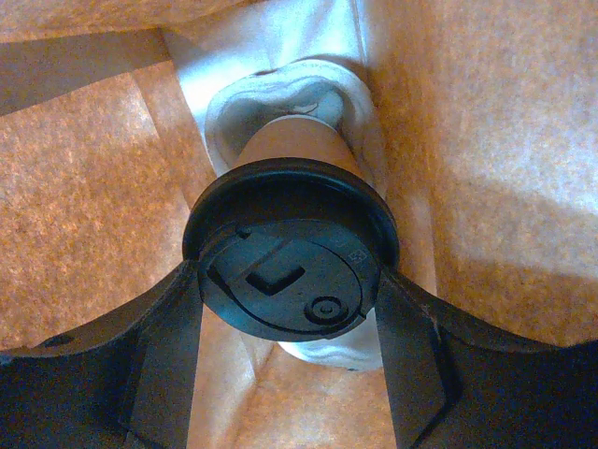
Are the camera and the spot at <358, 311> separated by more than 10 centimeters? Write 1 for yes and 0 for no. 1
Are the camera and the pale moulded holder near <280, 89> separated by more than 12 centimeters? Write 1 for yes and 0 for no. 1
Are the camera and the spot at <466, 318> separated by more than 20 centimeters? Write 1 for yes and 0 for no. 0
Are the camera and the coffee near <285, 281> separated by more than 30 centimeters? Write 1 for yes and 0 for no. 0
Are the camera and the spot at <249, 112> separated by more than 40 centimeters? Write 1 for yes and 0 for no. 0
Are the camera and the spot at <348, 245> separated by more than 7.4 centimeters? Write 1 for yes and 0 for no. 1
